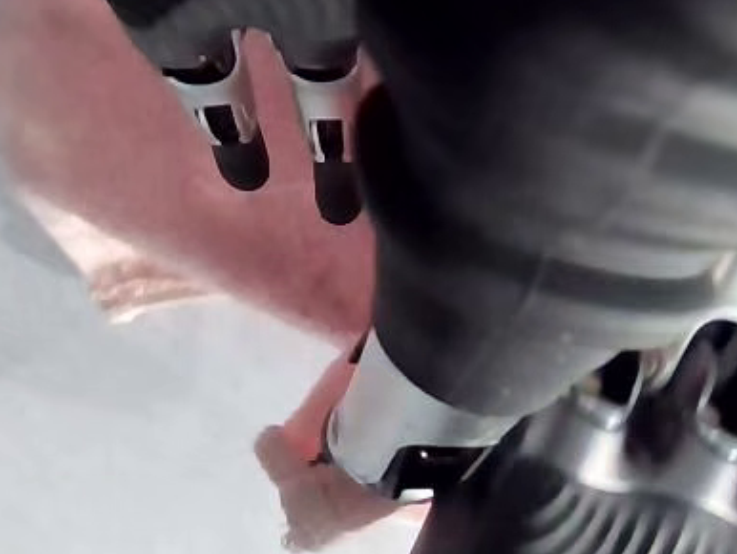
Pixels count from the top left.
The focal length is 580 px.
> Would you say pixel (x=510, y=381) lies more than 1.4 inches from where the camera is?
Yes
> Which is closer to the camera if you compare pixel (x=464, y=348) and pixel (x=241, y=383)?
pixel (x=464, y=348)
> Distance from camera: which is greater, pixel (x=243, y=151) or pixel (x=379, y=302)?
pixel (x=243, y=151)
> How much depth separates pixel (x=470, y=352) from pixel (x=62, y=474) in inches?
9.7
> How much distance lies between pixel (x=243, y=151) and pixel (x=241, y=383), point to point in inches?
4.8
